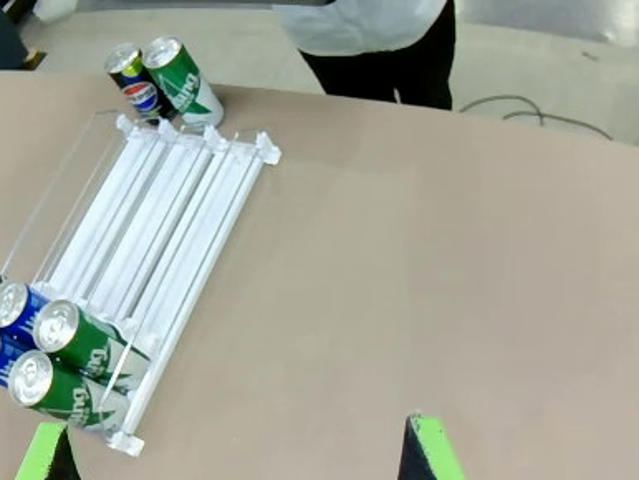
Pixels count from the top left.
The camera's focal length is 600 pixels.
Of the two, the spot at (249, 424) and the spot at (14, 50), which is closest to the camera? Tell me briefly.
The spot at (249, 424), I think.
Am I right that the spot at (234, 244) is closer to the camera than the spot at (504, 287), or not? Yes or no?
No
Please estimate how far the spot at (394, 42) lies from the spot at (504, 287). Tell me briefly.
It's about 0.493 m.
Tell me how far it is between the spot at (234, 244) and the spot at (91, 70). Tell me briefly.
Approximately 2.071 m.
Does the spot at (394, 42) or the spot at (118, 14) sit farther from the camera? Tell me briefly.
The spot at (118, 14) sits farther back.
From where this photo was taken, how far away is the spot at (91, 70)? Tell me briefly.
I'd say 2.389 m.
